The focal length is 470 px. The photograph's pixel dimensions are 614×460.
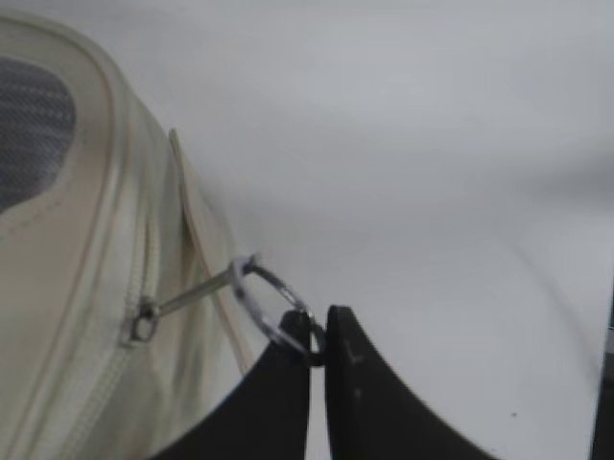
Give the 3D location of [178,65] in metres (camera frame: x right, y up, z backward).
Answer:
(-0.082, 0.095, -0.302)

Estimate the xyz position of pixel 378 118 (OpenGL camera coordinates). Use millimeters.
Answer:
(43, 58, -284)

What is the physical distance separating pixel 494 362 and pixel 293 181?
0.142m

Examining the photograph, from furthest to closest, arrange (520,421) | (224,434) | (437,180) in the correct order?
(437,180), (520,421), (224,434)

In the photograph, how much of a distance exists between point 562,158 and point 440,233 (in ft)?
0.278

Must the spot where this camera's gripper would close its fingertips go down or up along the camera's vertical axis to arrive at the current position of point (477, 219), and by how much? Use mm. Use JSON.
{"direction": "up", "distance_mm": 29}

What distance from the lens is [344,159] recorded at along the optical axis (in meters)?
0.276

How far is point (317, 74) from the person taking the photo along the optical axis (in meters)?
0.297

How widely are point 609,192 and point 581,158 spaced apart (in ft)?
0.077

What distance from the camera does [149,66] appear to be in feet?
0.994

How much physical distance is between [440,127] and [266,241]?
0.405 feet

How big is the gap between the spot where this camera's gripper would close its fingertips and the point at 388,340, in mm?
130

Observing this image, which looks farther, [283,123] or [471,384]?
[283,123]

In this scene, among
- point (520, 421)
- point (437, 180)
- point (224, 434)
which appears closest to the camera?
point (224, 434)

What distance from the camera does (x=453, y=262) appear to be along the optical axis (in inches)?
9.97

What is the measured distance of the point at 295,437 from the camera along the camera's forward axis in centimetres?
6.7

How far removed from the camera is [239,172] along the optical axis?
0.275m

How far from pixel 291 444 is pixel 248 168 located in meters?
0.221

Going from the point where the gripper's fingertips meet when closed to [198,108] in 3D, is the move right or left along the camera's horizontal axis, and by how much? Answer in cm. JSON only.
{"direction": "left", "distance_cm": 6.9}

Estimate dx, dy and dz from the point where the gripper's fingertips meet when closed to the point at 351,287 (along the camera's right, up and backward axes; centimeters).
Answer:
(2.1, -0.7, -13.0)

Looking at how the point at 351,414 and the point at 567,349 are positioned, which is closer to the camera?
the point at 351,414

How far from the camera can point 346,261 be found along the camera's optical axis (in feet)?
0.837

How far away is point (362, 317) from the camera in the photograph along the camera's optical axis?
245 millimetres

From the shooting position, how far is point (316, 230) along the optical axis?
26.2cm

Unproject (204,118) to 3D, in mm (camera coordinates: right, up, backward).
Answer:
(-62, 59, -288)

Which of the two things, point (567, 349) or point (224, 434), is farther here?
point (567, 349)

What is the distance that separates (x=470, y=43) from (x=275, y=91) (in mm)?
127
